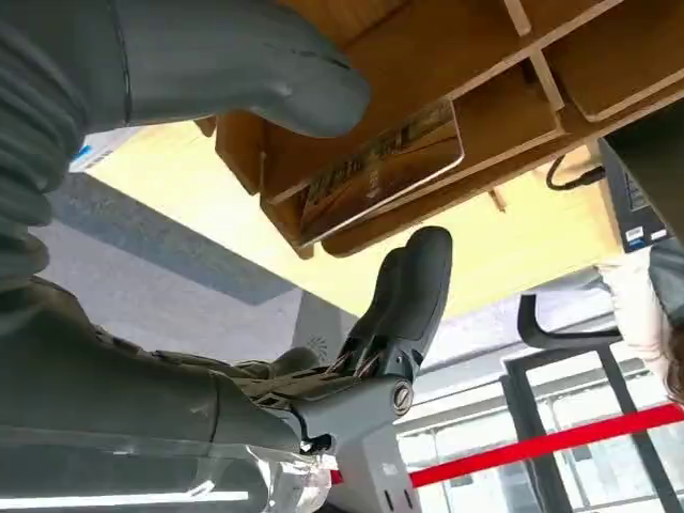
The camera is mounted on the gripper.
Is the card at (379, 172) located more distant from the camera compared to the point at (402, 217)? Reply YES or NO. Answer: NO
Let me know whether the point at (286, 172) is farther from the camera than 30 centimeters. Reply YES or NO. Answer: NO
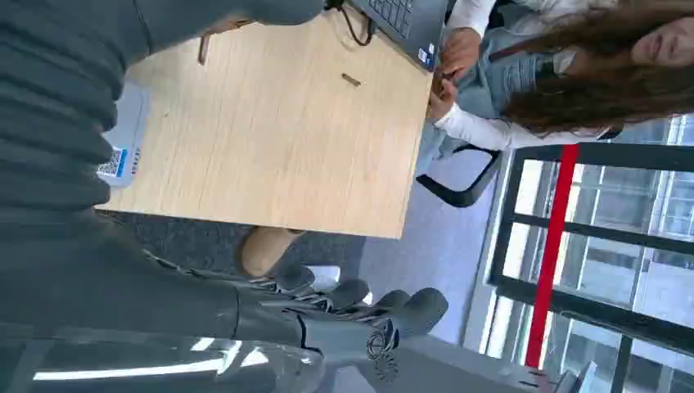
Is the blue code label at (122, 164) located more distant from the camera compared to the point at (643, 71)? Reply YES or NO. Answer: NO
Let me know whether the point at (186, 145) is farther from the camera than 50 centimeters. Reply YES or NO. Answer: NO
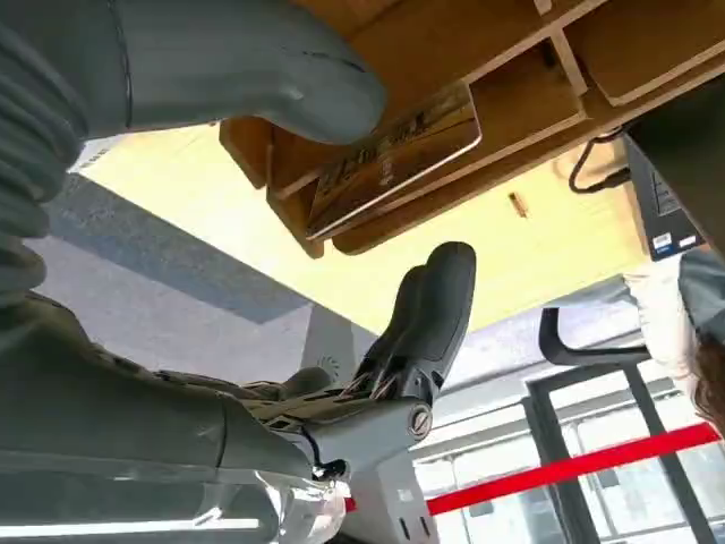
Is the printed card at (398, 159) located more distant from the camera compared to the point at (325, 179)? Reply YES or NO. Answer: NO
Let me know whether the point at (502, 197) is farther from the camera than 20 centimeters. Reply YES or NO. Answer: YES
